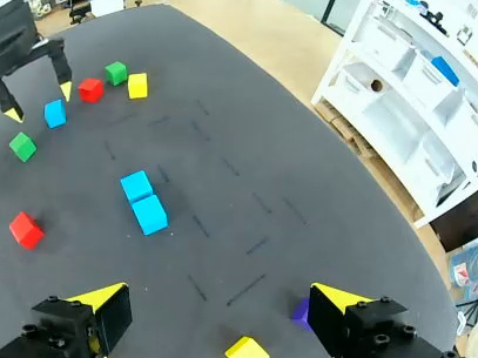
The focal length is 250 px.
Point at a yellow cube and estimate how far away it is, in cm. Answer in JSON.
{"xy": [246, 355], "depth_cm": 20.5}
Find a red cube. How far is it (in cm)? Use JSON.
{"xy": [26, 231], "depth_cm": 21.7}
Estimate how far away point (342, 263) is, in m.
0.298
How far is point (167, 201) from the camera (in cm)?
29.9
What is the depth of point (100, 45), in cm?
44.1
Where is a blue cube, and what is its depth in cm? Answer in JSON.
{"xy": [148, 209], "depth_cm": 25.9}
